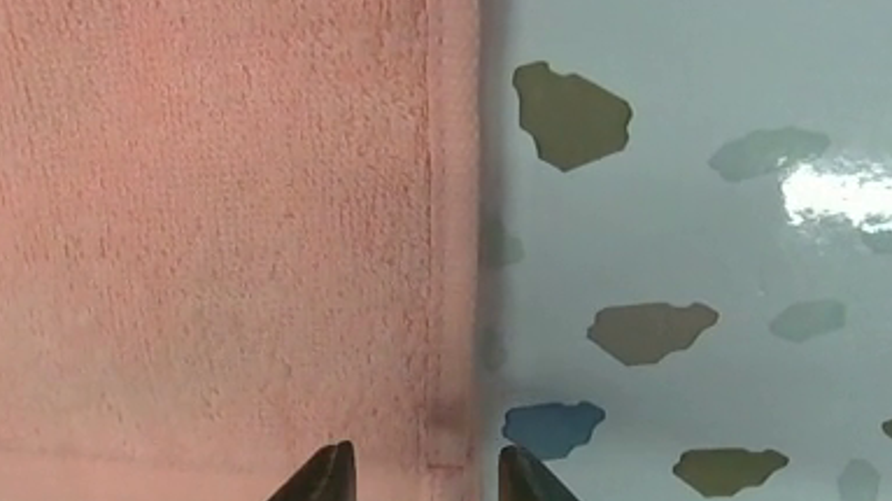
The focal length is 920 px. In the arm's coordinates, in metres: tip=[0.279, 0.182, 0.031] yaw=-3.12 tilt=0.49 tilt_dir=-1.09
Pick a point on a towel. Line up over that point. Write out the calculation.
Towel: at (75, 87)
Where the gripper would land: (451, 410)
Gap right in the picture ≈ -0.068 m
Gap up in the picture ≈ 0.054 m
Picture right, in the arm's axes = (cos(yaw), sin(yaw)) = (cos(-3.12), sin(-3.12)) = (-1.000, -0.022)
Picture up, in the arm's axes = (-sin(yaw), cos(yaw)) = (0.022, -1.000)
Move = gap right × picture right + gap up × picture up = -0.068 × (-1.000, -0.022) + 0.054 × (0.022, -1.000) = (0.069, -0.053) m
Target = tip + move = (0.279, 0.182) + (0.069, -0.053) = (0.348, 0.129) m
Length of the move = √(0.069² + (-0.053)²) = 0.087 m
Lined up to begin with (within 0.02 m)? 0.087 ≥ 0.02, so no
